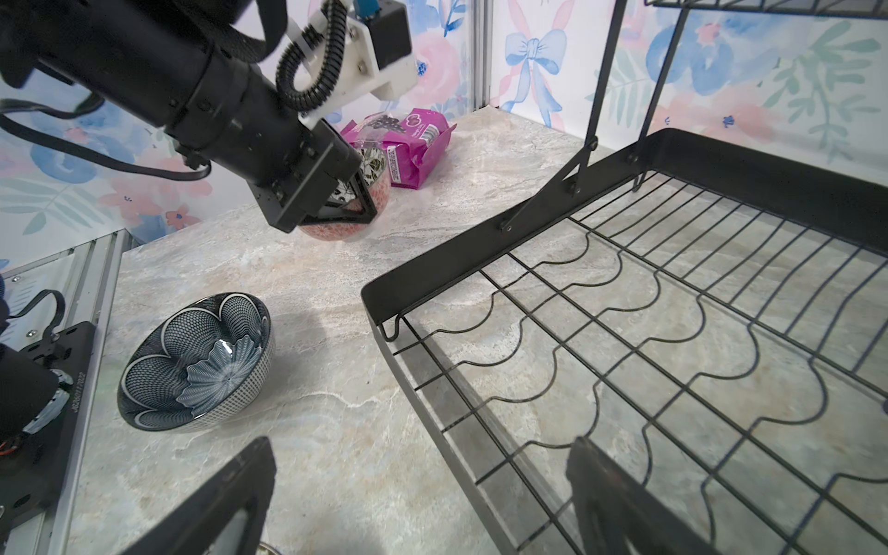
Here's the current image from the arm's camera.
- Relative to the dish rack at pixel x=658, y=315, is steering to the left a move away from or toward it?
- away from
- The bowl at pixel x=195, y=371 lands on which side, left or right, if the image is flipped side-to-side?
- right
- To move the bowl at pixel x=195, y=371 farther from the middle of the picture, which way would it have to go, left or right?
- left
